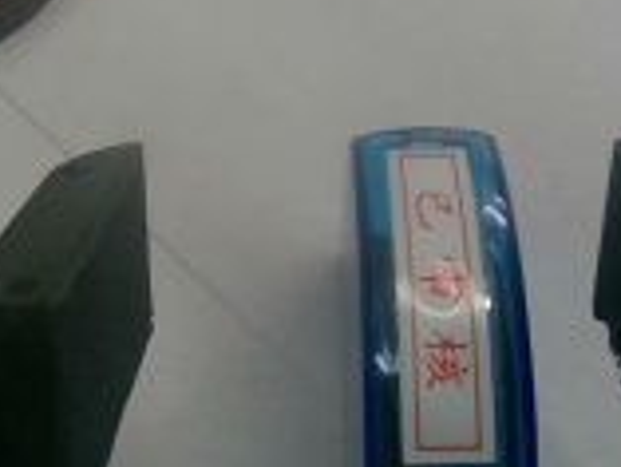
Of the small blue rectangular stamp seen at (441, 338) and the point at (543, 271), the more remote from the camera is the point at (543, 271).
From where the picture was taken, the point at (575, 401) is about 0.154 metres away.
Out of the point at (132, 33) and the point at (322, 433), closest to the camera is the point at (322, 433).
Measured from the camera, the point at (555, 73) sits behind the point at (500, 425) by 0.078 metres.
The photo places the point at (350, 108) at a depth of 0.174 metres.
